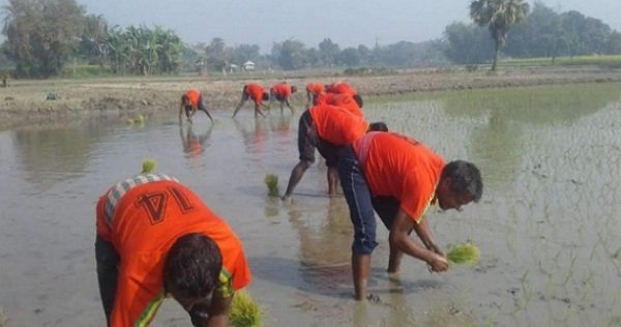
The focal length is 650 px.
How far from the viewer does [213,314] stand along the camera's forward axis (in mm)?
2578

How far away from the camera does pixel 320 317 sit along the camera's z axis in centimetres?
414

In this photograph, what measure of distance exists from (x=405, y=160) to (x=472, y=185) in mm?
460

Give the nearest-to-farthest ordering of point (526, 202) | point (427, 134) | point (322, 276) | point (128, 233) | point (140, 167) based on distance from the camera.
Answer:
point (128, 233)
point (322, 276)
point (526, 202)
point (140, 167)
point (427, 134)

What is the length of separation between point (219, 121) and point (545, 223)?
11.7 meters

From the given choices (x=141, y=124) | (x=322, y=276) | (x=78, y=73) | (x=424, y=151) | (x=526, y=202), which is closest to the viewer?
(x=424, y=151)

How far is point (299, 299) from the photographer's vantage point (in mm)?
4445

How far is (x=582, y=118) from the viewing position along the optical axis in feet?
49.5

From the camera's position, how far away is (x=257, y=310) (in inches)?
144

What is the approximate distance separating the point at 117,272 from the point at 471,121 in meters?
13.1

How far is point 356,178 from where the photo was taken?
4078mm

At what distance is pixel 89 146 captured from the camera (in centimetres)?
1220

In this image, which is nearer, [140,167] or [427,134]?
[140,167]

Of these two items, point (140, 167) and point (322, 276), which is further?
point (140, 167)

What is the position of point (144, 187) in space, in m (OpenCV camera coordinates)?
(-0.68, 0.10, 2.68)

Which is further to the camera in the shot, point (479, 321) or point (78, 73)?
point (78, 73)

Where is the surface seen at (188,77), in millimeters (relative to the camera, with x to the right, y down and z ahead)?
(-8070, -5735, 43125)

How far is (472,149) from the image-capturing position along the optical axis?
10570 millimetres

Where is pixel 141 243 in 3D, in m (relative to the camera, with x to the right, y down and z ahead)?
(-0.60, 0.29, 2.31)

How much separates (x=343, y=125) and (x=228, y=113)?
13.4 metres

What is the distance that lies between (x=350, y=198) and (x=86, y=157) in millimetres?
7755

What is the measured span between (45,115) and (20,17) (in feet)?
91.0

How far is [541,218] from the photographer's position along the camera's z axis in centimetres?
609
